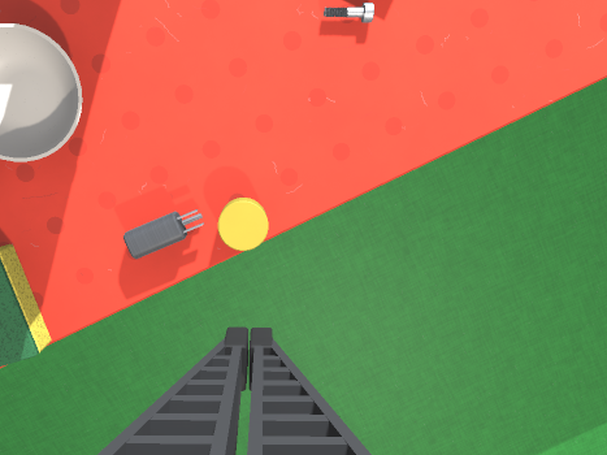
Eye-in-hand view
The image puts the cylinder near x=243, y=224 at a depth of 41.9cm.
The bolt near x=352, y=12 lies at roughly 42.3cm from the camera.
The image puts the bowl near x=13, y=92 at a depth of 40.9cm.
